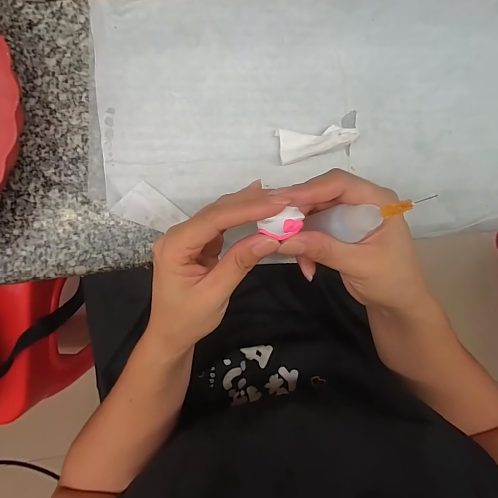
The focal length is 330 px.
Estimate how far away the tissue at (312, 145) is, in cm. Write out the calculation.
Edges: (279, 147), (358, 131)
Actual span ≈ 6.9 cm
Span in pixels = √((358 − 279)² + (147 − 131)²) = 81 px
Depth = focal length × actual span / span in pixels = 330 × 6.9 / 81 = 28.1 cm
